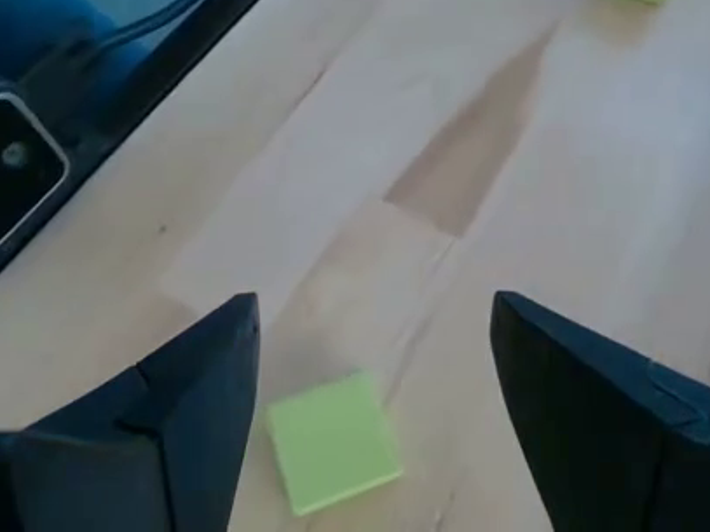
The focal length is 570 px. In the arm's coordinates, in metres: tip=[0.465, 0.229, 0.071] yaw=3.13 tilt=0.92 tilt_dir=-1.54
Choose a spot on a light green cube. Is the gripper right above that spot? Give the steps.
Light green cube: at (332, 440)
Going straight down, the gripper lands at: (378, 403)
Error right in the picture: about -0.014 m
Error up in the picture: about -0.010 m
Picture right, in the arm's axes = (cos(yaw), sin(yaw)) = (cos(3.13), sin(3.13)) = (-1.000, 0.012)
Picture up, in the arm's axes = (-sin(yaw), cos(yaw)) = (-0.012, -1.000)
Move = error right * picture right + error up * picture up = -0.014 * (-1.000, 0.012) + (-0.010) * (-0.012, -1.000) = (0.014, 0.010) m
Goal = tip + move = (0.465, 0.229) + (0.014, 0.010) = (0.479, 0.239) m
Length of the move = sqrt(0.014^2 + 0.010^2) = 0.017 m
Lined up (within 0.02 m)? 0.017 < 0.02, so yes
